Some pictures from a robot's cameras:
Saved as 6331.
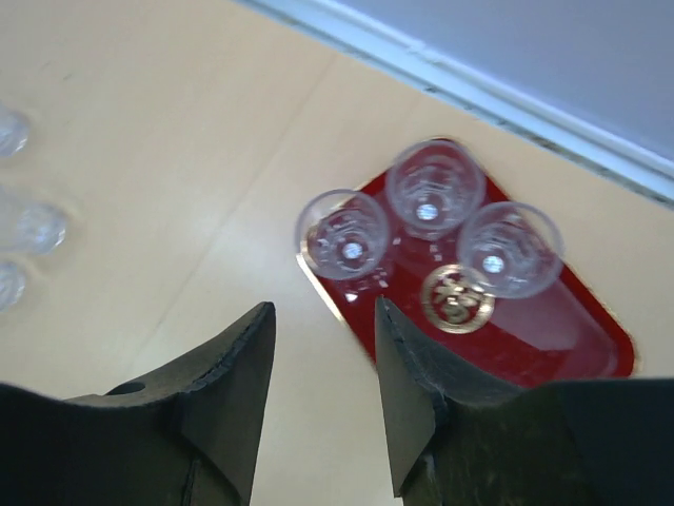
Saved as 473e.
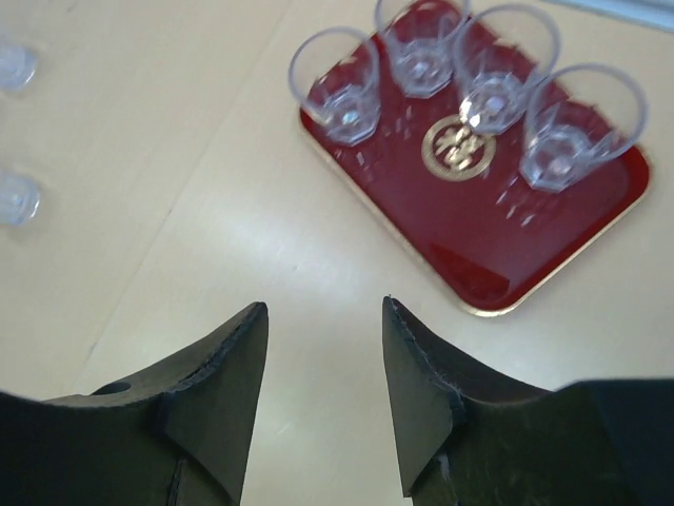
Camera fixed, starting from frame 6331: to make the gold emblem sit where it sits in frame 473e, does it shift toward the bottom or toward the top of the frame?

toward the top

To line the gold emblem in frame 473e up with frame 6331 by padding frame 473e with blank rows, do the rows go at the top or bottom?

top

